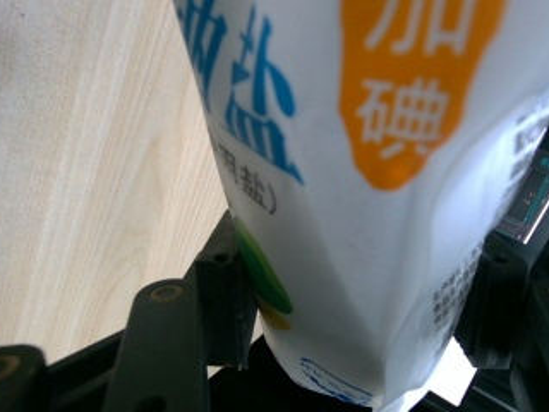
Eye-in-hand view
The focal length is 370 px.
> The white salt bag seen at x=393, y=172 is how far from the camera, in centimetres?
about 5.0 cm
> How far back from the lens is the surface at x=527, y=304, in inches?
about 2.7 in
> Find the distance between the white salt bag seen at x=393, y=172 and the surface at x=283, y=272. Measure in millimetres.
about 30 mm
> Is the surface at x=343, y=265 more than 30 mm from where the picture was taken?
yes
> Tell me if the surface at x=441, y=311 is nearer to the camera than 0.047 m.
no
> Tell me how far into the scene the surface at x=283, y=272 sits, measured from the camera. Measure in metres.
about 0.070 m
